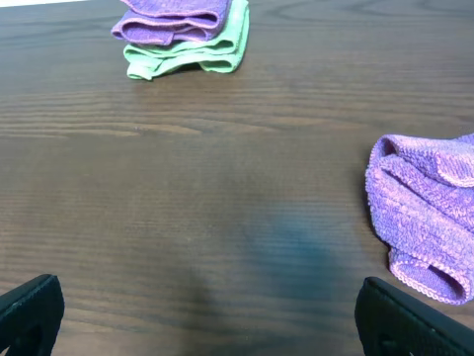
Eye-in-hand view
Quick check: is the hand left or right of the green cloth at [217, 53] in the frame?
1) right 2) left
2
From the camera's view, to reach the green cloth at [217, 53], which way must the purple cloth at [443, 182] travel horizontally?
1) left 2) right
1
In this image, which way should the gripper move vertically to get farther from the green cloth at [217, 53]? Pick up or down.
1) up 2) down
2
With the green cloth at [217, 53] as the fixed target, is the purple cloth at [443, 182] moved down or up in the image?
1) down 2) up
2
